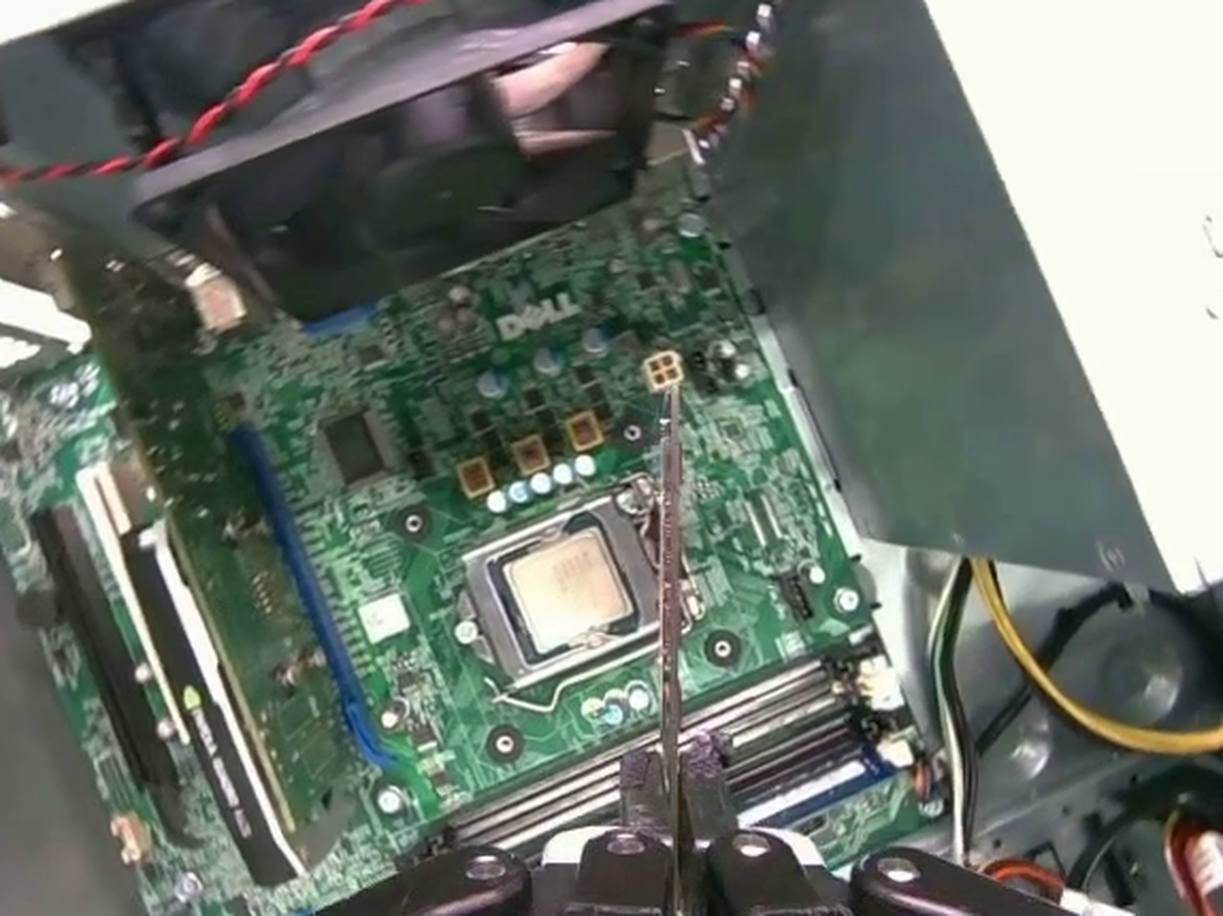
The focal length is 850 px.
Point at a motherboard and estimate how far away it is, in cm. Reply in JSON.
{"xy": [331, 563], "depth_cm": 26.6}
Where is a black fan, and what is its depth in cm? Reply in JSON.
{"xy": [454, 141], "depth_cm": 15.9}
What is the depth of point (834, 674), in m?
0.268
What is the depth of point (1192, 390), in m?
0.136
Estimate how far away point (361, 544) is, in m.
0.267
